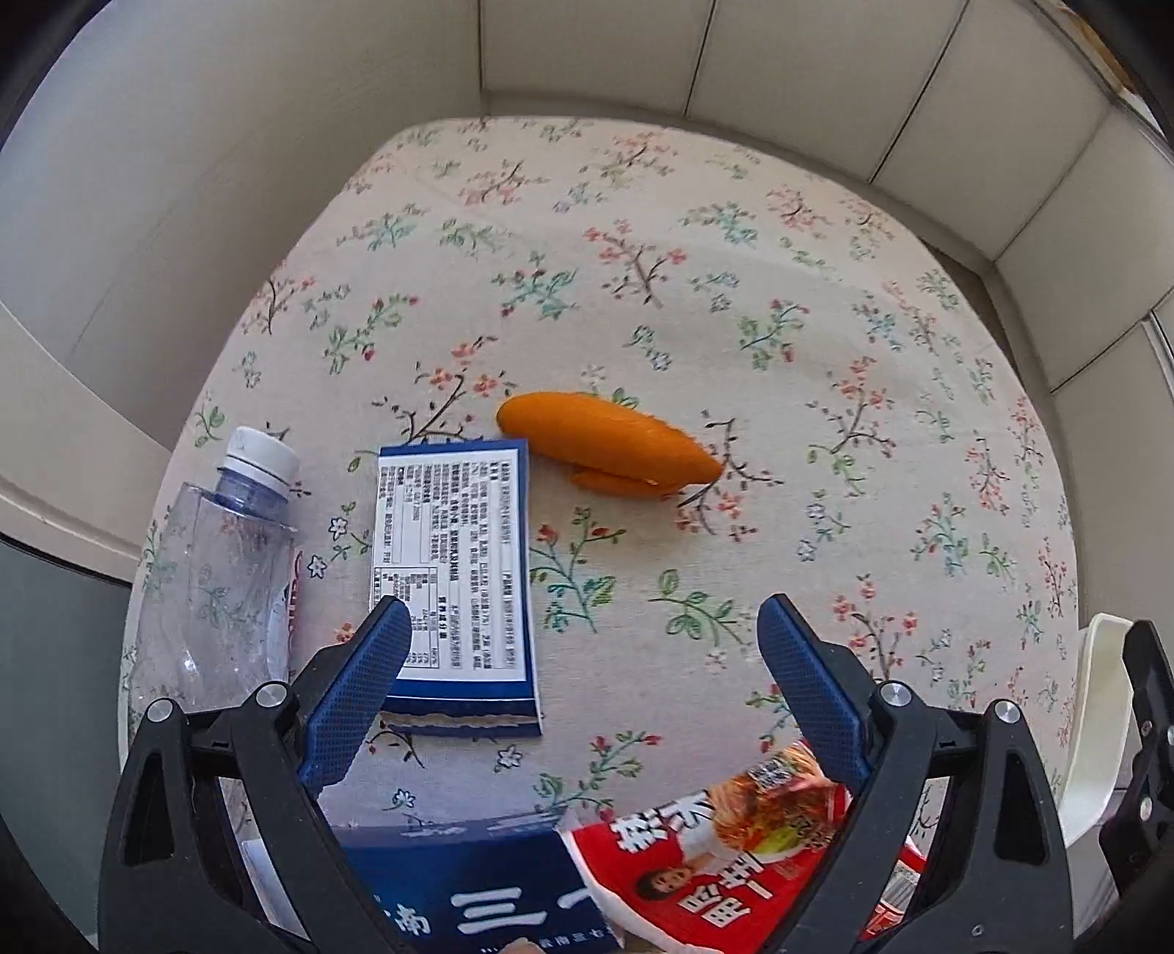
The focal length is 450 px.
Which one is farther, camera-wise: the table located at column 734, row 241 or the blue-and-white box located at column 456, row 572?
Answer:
table
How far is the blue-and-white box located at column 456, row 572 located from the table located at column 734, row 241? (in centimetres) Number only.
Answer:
23
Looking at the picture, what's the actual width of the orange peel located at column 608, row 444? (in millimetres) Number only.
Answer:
34
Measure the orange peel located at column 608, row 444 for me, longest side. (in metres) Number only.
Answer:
0.08
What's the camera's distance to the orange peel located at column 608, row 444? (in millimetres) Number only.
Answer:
157
